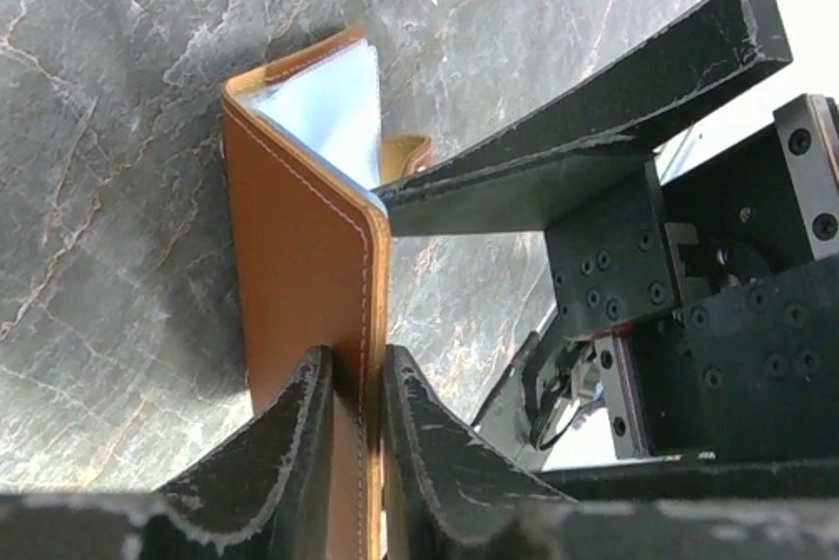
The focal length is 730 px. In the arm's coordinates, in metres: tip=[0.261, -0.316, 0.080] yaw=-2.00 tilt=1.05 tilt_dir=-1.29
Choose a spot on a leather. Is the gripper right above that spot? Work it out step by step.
Leather: at (308, 223)
Spot straight below the gripper: (140, 294)
Offset right in the image ≈ -0.003 m
Offset up in the image ≈ 0.027 m
Image right, in the arm's axes = (cos(yaw), sin(yaw)) = (cos(-2.00), sin(-2.00)) = (-0.416, -0.909)
Image up, in the arm's axes = (-sin(yaw), cos(yaw)) = (0.909, -0.416)
Move = offset right × image right + offset up × image up = -0.003 × (-0.416, -0.909) + 0.027 × (0.909, -0.416) = (0.026, -0.009) m
New position = tip + move = (0.261, -0.316) + (0.026, -0.009) = (0.287, -0.325) m
Length of the move = √(0.026² + (-0.009)²) = 0.028 m
Lined up (within 0.02 m)? 0.028 ≥ 0.02, so no
